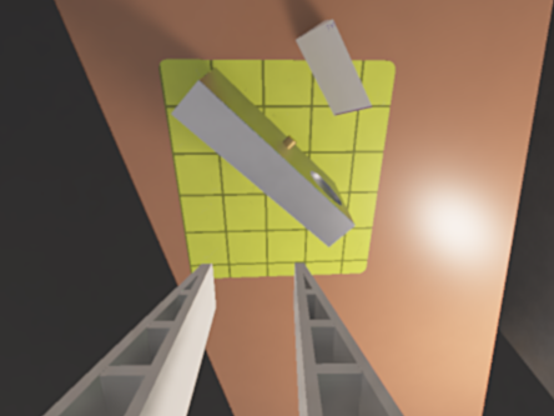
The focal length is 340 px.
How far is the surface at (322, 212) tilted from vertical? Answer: Approximately 90 degrees.
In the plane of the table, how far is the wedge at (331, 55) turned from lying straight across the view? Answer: Approximately 59 degrees.
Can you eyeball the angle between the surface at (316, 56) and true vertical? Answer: Approximately 38 degrees.
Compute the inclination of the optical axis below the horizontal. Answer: Approximately 63 degrees.
